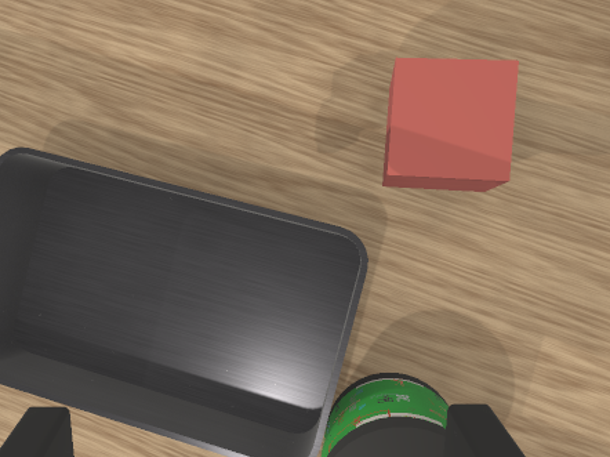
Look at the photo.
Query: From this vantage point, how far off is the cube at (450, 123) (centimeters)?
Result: I'd estimate 26.6 centimeters.
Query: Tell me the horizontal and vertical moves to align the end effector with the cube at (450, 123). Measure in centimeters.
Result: I'd say 8.4 centimeters to the right and 4.7 centimeters up.
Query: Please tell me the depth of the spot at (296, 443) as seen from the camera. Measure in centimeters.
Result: Around 30.8 centimeters.
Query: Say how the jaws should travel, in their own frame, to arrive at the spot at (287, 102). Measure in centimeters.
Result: You'd move 1.6 centimeters to the right, 5.3 centimeters up and 24.2 centimeters forward.
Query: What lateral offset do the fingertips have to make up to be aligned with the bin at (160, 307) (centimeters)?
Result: Roughly 5.4 centimeters to the left.
